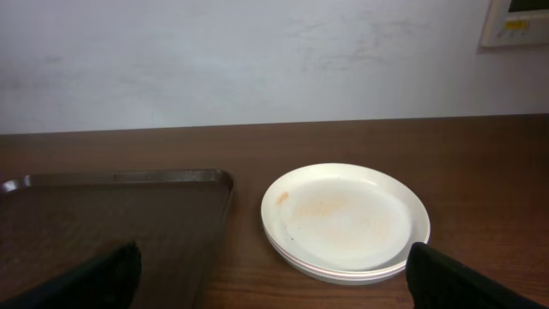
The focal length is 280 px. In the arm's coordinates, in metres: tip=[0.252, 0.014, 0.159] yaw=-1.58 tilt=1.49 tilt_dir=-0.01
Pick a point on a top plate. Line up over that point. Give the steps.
Top plate: pixel (344, 218)
Where the gripper would land: below the picture
Gap right in the picture ≈ 0.074 m
Gap up in the picture ≈ 0.191 m
Picture right, in the arm's axes = (cos(yaw), sin(yaw)) = (cos(-1.58), sin(-1.58)) = (-0.009, -1.000)
Picture up, in the arm's axes = (-sin(yaw), cos(yaw)) = (1.000, -0.009)
Move = gap right × picture right + gap up × picture up = 0.074 × (-0.009, -1.000) + 0.191 × (1.000, -0.009) = (0.190, -0.076) m
Goal = tip + move = (0.252, 0.014) + (0.190, -0.076) = (0.442, -0.062) m
Length of the move = √(0.190² + (-0.076)²) = 0.205 m
Lined up to begin with (within 0.02 m)? 0.205 ≥ 0.02, so no
